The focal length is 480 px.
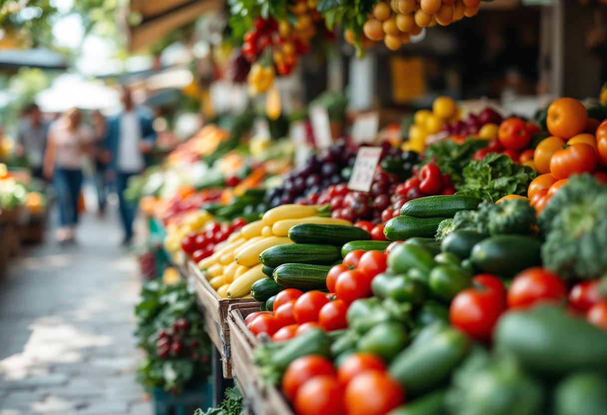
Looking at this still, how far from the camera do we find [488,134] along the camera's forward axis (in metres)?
3.43

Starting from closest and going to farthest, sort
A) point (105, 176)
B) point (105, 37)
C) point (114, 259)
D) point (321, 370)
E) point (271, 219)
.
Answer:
point (321, 370) → point (271, 219) → point (114, 259) → point (105, 176) → point (105, 37)

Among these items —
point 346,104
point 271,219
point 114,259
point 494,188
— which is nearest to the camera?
point 494,188

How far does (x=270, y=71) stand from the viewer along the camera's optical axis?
182 inches

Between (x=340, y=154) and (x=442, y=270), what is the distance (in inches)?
104

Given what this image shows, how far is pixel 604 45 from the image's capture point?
4.79 m

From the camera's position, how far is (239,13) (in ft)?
13.1

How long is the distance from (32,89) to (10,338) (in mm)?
32487

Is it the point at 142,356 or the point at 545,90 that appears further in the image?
the point at 545,90

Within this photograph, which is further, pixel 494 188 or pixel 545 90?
pixel 545 90

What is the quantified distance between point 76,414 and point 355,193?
2.46 meters

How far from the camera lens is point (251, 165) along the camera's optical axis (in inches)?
248

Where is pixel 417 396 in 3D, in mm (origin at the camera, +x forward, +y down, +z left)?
(1237, 483, -291)

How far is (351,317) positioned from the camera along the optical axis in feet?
5.07

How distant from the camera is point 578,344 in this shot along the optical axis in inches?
40.3

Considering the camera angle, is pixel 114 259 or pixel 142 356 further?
pixel 114 259

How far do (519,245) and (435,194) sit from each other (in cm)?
129

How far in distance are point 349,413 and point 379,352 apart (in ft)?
0.58

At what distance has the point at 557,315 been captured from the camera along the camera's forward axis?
1068 millimetres

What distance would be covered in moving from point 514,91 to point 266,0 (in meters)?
6.11

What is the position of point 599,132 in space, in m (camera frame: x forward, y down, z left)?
(2.16, -0.33, -1.32)

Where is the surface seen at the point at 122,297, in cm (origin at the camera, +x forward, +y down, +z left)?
(616, 115, 231)

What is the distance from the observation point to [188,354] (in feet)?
10.5
